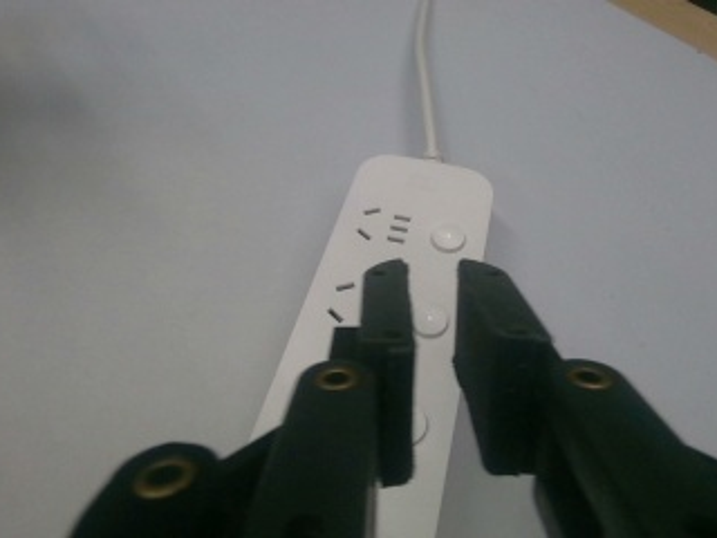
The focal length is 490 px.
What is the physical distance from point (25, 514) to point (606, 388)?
20.8cm

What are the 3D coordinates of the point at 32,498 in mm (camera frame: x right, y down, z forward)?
(-122, 86, 185)

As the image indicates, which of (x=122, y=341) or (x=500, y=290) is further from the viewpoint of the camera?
(x=122, y=341)

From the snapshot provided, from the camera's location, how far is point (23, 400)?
206mm

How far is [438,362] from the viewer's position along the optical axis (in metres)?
0.179

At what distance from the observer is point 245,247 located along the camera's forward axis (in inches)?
9.85

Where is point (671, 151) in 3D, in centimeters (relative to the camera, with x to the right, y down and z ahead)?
(19.1, -7.2, 28.8)

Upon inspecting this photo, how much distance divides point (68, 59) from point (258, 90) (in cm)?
14.0

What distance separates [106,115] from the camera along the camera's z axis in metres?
0.310

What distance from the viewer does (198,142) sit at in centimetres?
29.6

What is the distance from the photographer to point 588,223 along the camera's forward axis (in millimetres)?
257

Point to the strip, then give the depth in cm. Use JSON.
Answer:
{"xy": [422, 200], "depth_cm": 22.4}

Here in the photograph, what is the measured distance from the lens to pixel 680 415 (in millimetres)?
198

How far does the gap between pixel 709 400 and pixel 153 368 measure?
0.787ft

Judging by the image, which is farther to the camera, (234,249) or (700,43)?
(700,43)

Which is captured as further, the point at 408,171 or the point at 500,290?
the point at 408,171

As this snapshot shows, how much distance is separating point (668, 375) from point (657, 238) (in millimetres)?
79

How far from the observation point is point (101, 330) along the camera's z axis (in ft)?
0.735
